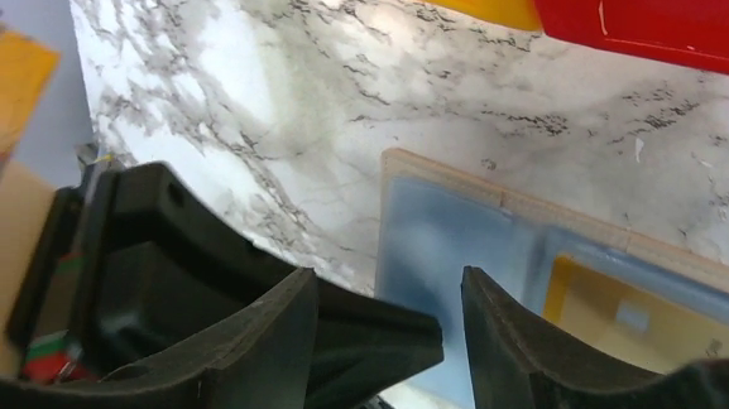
Prompt: In the left-right direction, how far is the tan-yellow credit card near (622, 320) from the fingers (inches)?
Response: right by 2.9

